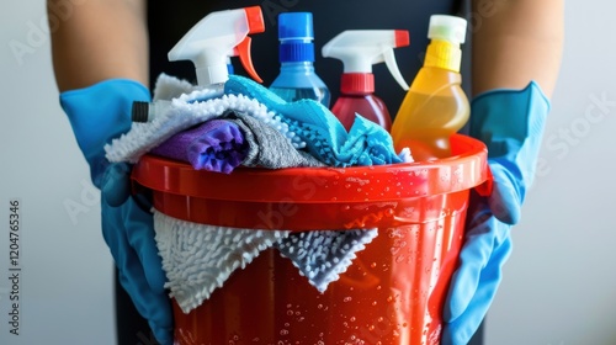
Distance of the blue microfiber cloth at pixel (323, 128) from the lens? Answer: It's about 79.1 centimetres away.
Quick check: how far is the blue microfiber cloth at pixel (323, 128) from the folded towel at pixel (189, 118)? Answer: It comes to 11.1 centimetres.
